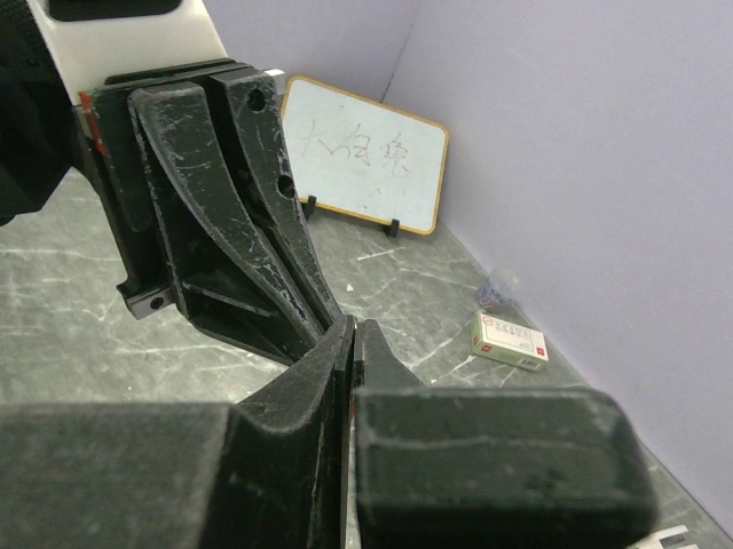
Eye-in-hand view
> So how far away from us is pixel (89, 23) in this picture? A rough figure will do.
141 millimetres
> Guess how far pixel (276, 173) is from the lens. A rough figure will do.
171 millimetres
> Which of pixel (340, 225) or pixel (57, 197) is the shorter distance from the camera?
pixel (57, 197)
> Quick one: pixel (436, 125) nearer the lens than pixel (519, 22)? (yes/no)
no
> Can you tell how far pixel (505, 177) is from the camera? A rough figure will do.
772 millimetres
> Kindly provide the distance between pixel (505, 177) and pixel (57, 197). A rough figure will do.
672 millimetres
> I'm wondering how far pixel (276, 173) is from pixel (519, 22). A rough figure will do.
675 millimetres
